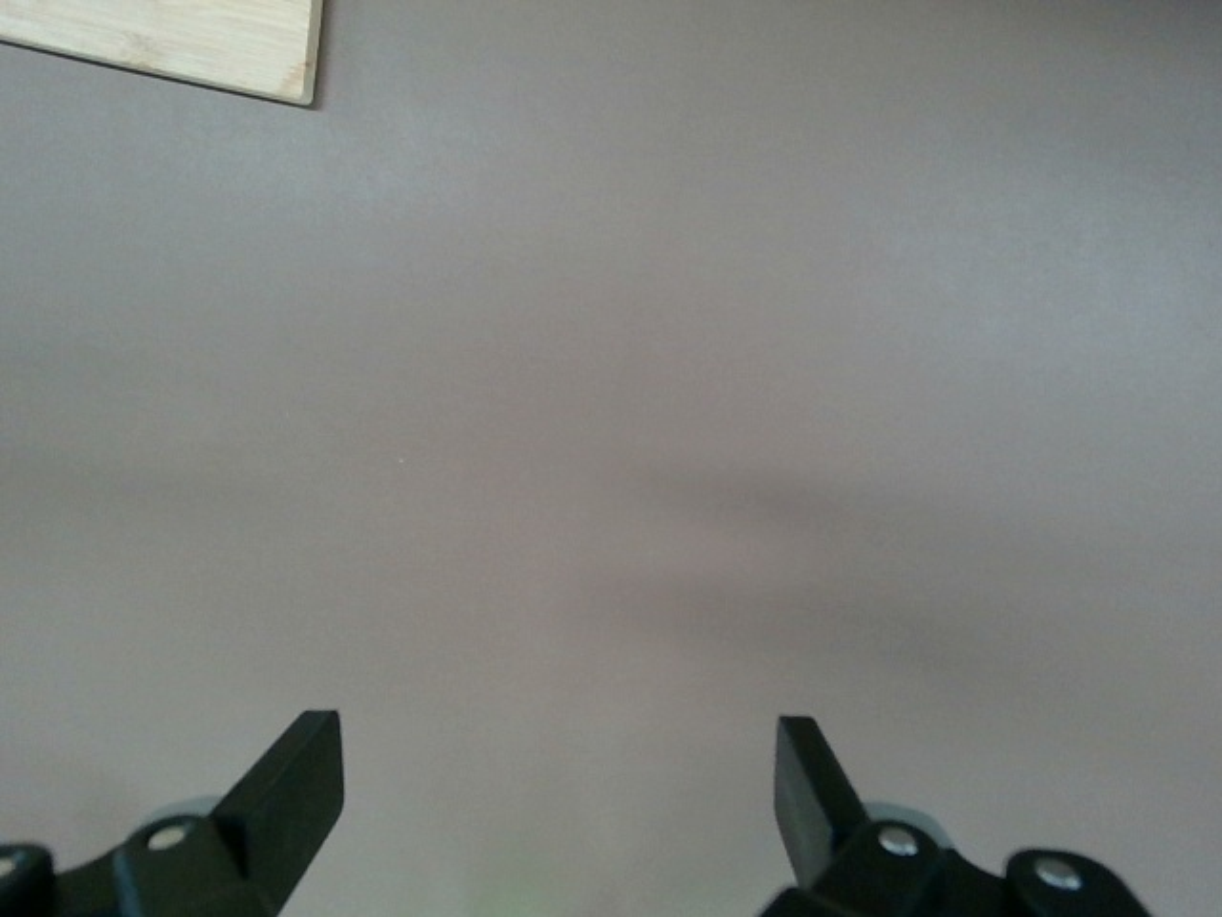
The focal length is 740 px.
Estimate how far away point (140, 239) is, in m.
0.483
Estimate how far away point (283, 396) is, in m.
0.511
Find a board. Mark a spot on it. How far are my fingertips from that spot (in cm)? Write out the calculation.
Where the fingertips would meet: pixel (567, 730), depth ~ 16.4 cm
Board: pixel (243, 46), depth ~ 45.0 cm
Forward = object depth - fingertip depth = 45.0 - 16.4 = 28.6 cm
Right of the fingertips ~ -21.8 cm
Down from the fingertips ~ -31.5 cm
Straight-line distance = sqrt(forward**2 + right**2 + down**2) = sqrt(28.6**2 + (-21.8)**2 + (-31.5)**2) = 47.8 cm
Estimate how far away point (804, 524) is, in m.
0.547
